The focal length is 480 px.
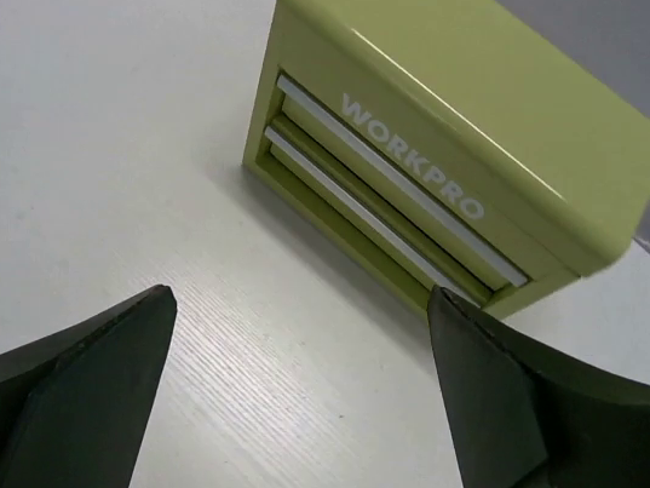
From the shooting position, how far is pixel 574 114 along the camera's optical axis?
0.327 m

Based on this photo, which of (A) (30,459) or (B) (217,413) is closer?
(A) (30,459)

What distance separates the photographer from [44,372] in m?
0.082

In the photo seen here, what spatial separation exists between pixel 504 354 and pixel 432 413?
1.188 feet

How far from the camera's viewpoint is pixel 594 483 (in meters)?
0.063

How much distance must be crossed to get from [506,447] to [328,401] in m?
0.329

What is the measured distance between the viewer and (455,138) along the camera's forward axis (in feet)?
0.988

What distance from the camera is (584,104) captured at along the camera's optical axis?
1.099 feet

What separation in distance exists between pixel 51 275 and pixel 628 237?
1.395ft

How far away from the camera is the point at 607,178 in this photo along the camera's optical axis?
307 millimetres

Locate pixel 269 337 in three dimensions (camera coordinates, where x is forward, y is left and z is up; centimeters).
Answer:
(41.5, 4.9, -8.2)

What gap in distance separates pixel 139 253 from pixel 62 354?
0.346 meters

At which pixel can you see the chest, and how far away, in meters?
(466, 81), 0.312 meters

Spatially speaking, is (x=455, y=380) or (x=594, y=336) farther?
(x=594, y=336)

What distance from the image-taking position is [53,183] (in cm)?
42.2

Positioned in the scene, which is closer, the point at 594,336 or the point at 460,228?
the point at 460,228

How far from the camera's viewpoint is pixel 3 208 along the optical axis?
15.76 inches

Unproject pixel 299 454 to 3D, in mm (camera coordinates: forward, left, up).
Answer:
(380, 21, -170)
